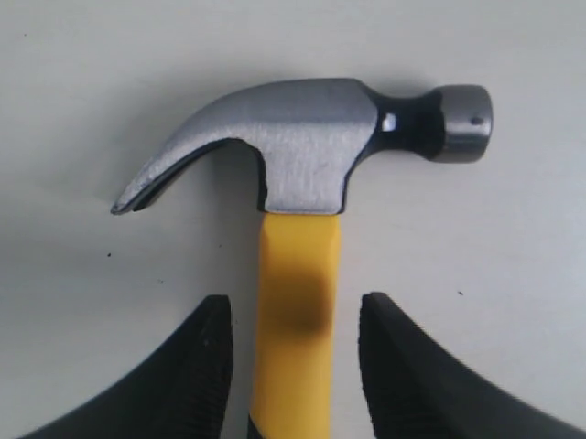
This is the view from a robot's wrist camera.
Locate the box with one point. I can't spot any box.
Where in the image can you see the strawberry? I can't see the strawberry here.
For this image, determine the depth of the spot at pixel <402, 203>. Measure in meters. Measured from the camera, the spot at pixel <402, 203> is 0.154 meters away.
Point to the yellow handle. <298, 311>
